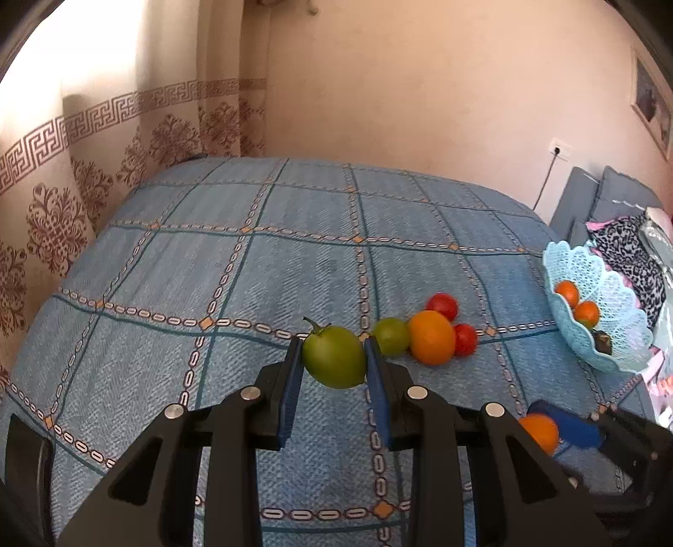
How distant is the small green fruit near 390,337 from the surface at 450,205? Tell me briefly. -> Roughly 31.5 cm in a straight line.
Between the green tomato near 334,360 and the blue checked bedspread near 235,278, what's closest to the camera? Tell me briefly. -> The green tomato.
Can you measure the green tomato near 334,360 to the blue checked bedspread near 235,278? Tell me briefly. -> Straight line: 14.8 cm.
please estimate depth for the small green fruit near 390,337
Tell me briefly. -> Estimated at 17.5 cm.
